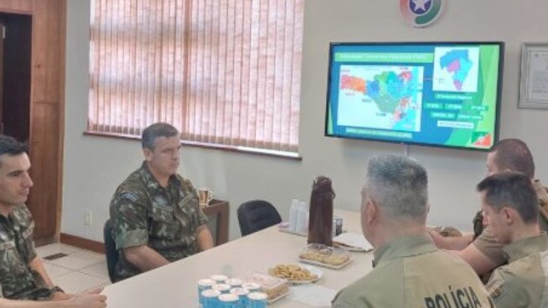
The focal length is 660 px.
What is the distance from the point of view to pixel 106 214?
596cm

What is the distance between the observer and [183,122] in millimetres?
5502

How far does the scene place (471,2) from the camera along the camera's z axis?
410cm

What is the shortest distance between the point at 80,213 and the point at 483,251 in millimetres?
4325

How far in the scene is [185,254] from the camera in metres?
3.53

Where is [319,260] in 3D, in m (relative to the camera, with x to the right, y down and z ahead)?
(0.21, 0.50, 3.07)

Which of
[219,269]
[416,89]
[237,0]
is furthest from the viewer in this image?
[237,0]

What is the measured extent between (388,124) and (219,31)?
1656mm

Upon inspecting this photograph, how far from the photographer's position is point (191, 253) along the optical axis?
3.56 m

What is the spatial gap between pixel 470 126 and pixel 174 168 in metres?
1.81

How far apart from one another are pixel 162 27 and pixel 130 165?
1.23 m

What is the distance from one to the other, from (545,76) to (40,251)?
4416 mm

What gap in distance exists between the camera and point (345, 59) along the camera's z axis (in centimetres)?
449

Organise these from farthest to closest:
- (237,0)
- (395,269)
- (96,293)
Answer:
(237,0)
(96,293)
(395,269)

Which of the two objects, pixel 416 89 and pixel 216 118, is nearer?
pixel 416 89

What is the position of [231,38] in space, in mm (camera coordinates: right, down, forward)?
(-326, -887, 5138)

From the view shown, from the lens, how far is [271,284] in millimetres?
2567

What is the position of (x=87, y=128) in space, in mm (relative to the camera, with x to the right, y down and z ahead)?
(-1720, -231, 6053)

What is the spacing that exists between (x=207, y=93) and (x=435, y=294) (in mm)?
3996

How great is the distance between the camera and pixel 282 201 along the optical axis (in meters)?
4.93

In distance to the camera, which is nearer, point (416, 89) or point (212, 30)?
point (416, 89)

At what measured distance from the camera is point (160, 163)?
3.42 meters
